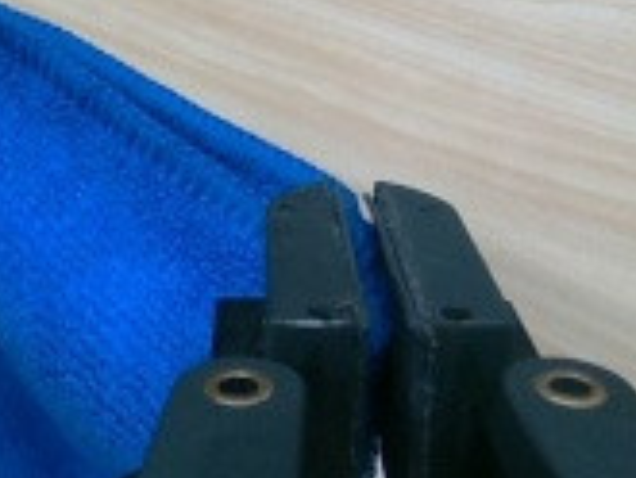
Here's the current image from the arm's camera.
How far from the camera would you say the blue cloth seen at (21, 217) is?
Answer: 123 mm.
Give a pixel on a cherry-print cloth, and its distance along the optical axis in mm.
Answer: Not visible.
